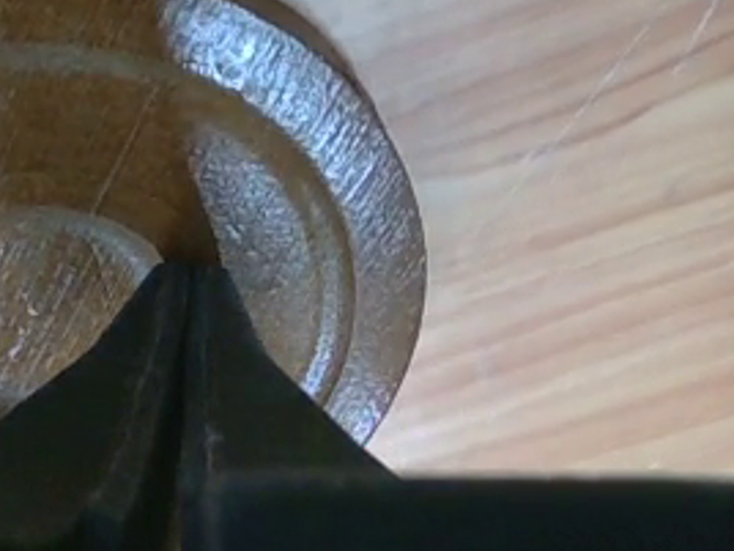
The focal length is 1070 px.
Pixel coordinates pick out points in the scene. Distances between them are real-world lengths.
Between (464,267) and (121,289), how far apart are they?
0.181 feet

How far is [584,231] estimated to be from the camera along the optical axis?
0.174 m

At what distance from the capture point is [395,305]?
158 millimetres

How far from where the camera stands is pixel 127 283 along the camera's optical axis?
0.475ft

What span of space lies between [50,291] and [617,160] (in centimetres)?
8.7

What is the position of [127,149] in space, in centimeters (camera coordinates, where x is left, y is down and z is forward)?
(3.1, -1.6, 13.3)

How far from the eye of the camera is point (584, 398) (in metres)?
0.196

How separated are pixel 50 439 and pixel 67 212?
0.188ft

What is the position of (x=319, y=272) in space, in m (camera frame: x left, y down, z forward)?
(0.007, -0.001, 0.151)

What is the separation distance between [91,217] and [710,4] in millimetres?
92

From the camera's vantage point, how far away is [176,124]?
0.133m

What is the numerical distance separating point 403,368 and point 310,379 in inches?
0.57

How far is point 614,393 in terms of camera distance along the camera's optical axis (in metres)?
0.198

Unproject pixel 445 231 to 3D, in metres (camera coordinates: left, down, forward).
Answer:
(-0.012, -0.007, 0.166)

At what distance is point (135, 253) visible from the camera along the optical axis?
5.59 inches

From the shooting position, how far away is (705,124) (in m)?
0.168

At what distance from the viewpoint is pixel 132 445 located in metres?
0.085
